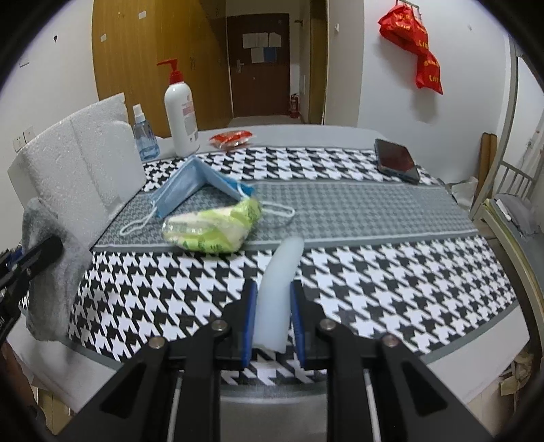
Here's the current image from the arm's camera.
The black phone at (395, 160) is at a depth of 31 centimeters.
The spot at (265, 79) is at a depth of 291 centimeters.
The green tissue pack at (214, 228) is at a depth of 17 centimeters.
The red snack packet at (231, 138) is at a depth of 35 centimeters.
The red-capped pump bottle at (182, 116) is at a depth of 30 centimeters.
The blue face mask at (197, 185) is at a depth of 26 centimeters.
